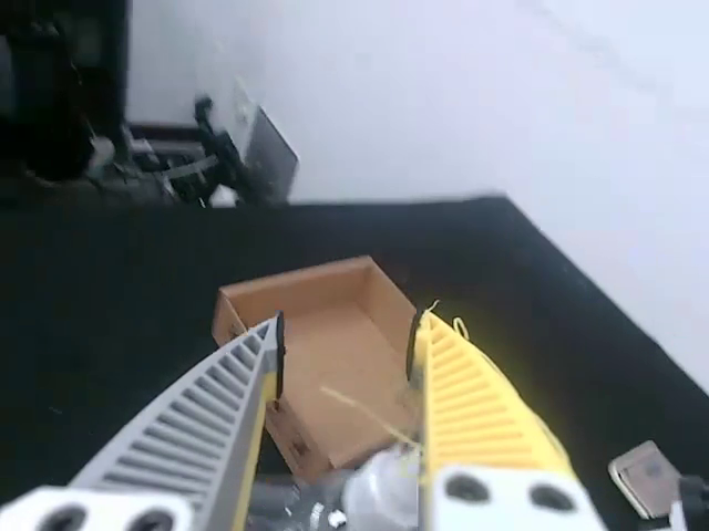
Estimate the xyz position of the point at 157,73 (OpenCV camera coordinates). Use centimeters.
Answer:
(-61.0, -61.6, 168.5)

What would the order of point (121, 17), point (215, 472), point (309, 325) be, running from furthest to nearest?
point (121, 17)
point (309, 325)
point (215, 472)

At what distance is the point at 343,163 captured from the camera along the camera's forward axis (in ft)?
3.83

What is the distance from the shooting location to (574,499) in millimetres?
74

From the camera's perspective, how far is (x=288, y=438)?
361 mm

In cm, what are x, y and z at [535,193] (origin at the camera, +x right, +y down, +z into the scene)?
(29.0, -9.7, 75.4)

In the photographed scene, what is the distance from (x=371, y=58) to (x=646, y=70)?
1.841 feet

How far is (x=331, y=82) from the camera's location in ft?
3.85

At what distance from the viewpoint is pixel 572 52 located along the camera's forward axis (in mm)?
681

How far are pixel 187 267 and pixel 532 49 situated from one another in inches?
22.82

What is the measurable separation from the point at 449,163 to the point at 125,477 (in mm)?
869

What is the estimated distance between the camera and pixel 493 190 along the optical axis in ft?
2.68

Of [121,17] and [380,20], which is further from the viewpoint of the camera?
[121,17]

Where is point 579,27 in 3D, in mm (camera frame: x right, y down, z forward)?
(315, -306, 667)

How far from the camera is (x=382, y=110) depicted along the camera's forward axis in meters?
1.03

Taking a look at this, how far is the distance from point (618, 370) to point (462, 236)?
25.4 centimetres

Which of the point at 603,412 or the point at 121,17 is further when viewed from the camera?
the point at 121,17

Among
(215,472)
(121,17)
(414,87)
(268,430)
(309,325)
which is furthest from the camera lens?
(121,17)

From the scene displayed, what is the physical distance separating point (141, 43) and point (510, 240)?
141.2cm

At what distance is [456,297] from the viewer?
1.968 ft

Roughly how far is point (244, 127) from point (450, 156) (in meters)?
0.89

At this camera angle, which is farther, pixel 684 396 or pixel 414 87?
pixel 414 87

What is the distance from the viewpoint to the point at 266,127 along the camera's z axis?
1.47 m
